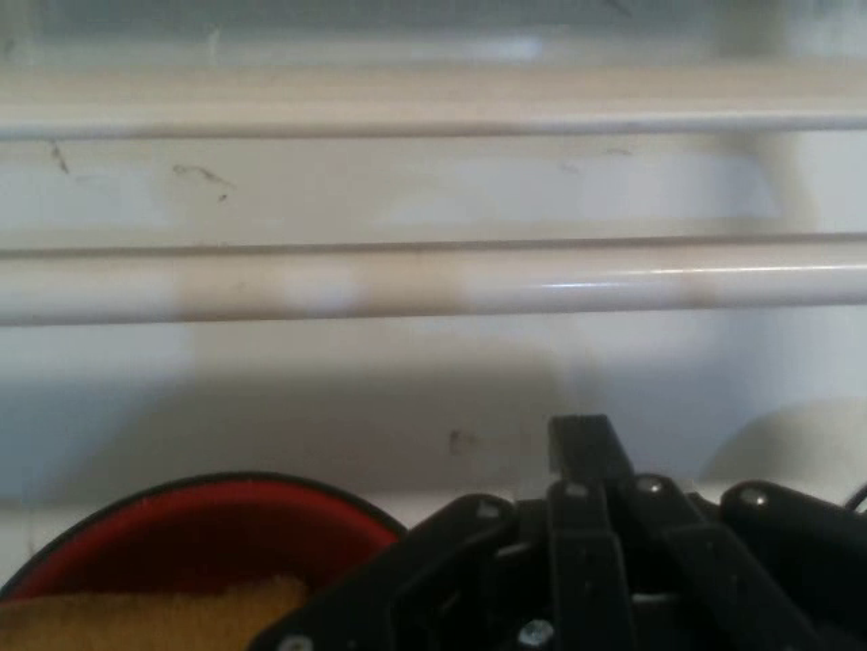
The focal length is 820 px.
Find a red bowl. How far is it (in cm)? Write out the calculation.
Position in the image: (203, 535)
Endpoints: (56, 539), (402, 527)
Apparent size = sqrt((402 - 56)^2 + (539 - 527)^2) = 346 px
Real size ≈ 9.6 cm
Distance = focal length * real size / apparent size = 820 * 9.6 / 346 = 22.8 cm
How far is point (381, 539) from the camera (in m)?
0.236
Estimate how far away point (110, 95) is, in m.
0.182
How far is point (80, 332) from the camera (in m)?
0.319
